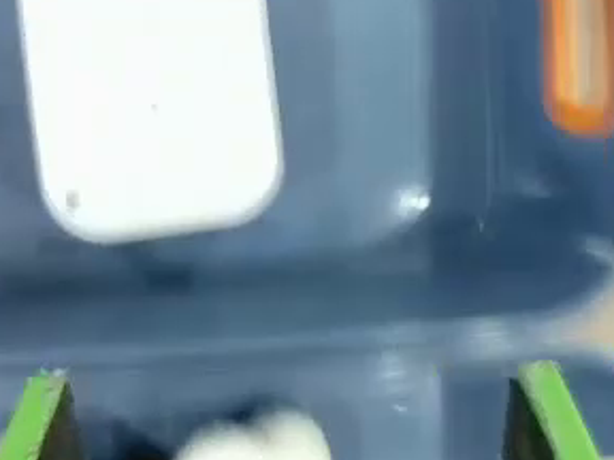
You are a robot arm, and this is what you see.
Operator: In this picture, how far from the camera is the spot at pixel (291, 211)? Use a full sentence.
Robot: The scene depth at the spot at pixel (291, 211) is 28.6 cm.
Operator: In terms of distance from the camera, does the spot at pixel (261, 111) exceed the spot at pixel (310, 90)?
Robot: Nope.
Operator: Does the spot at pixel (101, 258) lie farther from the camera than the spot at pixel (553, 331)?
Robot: Yep.
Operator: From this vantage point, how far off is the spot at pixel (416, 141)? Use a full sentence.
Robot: The distance from the camera to the spot at pixel (416, 141) is 29.4 cm.
